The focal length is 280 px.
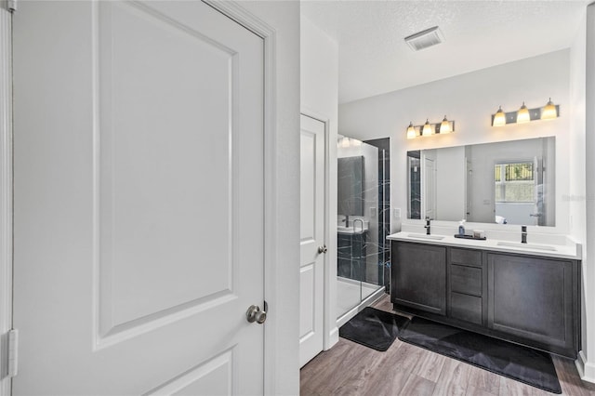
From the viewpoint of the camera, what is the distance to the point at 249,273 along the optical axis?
3.59 feet

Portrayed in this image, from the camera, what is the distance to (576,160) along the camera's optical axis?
2328 millimetres

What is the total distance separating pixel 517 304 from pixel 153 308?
288 cm

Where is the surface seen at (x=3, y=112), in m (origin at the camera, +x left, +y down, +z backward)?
(0.60, -0.17, -0.58)

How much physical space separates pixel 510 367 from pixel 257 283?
227 centimetres

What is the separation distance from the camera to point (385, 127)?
371 cm

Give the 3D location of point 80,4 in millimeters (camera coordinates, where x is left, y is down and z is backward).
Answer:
(520, -464, -682)

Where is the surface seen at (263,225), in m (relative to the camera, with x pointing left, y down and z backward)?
(0.14, 0.11, -1.14)

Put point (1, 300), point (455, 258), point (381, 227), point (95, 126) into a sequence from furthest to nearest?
point (381, 227) → point (455, 258) → point (95, 126) → point (1, 300)

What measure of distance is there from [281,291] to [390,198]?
9.14 feet

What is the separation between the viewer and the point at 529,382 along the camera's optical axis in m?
2.00

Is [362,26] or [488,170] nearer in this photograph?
[362,26]

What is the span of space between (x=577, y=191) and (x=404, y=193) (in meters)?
1.57

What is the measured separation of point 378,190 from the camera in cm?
368

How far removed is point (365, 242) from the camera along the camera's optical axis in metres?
3.50

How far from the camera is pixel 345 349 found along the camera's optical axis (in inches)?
95.4

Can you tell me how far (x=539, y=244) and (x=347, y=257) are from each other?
1.80 m

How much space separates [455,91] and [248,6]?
294 centimetres

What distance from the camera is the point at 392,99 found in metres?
3.63

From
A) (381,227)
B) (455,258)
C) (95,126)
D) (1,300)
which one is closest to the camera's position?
(1,300)

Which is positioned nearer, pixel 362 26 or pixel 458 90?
pixel 362 26

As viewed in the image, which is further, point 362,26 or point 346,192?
point 346,192

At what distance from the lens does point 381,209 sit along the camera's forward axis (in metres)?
3.68
